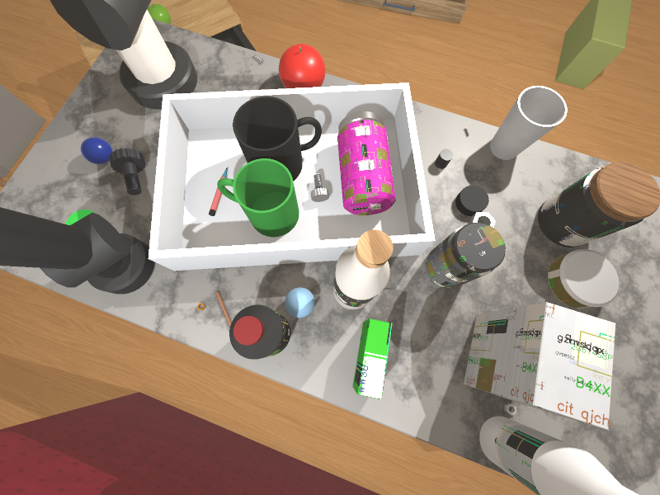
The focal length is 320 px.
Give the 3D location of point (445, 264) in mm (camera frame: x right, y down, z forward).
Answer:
(151, 22, 425)

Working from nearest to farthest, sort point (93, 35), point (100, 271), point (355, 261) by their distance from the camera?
point (355, 261) → point (100, 271) → point (93, 35)

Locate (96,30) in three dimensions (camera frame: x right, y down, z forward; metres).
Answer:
(-0.319, -0.295, 0.443)

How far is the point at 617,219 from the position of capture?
1.348 feet

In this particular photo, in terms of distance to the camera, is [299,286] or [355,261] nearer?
[355,261]

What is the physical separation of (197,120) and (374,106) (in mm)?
296

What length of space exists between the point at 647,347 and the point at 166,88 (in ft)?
2.790

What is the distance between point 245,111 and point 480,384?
48.2 centimetres

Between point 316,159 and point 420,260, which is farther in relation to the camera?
point 316,159

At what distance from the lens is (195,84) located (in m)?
0.584

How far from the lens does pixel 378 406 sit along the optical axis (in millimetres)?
448

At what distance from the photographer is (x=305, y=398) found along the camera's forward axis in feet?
4.010

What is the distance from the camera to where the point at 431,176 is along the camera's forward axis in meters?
0.547

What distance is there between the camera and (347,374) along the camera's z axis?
0.458m

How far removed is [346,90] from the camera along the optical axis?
1.651 ft

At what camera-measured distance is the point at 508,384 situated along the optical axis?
0.351 meters

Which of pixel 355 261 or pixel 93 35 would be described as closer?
pixel 355 261

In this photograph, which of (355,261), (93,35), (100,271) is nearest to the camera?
(355,261)

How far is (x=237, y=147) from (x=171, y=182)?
5.13 inches

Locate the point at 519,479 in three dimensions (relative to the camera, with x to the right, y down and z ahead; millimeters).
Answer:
(208, 255, 357)

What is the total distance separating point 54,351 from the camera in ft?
4.127

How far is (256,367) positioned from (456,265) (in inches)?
12.04

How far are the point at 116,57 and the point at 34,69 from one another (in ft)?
5.189
